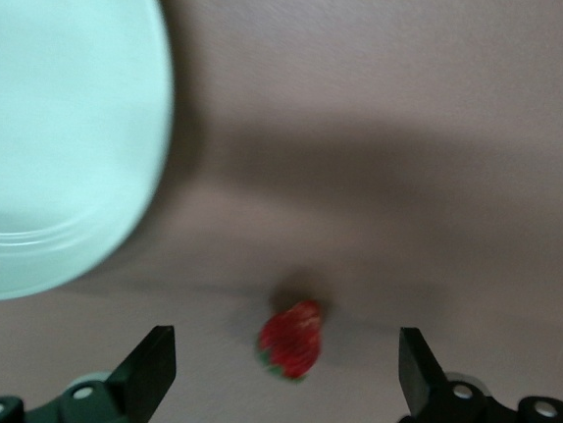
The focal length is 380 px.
Q: If I want the jaws centered on the plate at 83,69 vertically in the wrist view, how far up or down do I go? Answer in a sentence.
A: That's 11.2 centimeters up, gripper frame.
Q: Along the gripper's forward direction, how far do the fingertips have left to the strawberry at 287,344? Tell me briefly.
A: About 1.0 centimeters.
Q: what's the in-plane offset to the strawberry at 287,344 from the tool tip's line
Answer in a sentence.
A: Shift it 0.1 centimeters left and 0.9 centimeters down.
Q: Left/right offset of the plate at 83,69 with respect to the end effector? Tell me briefly.
A: Looks like 8.2 centimeters left.
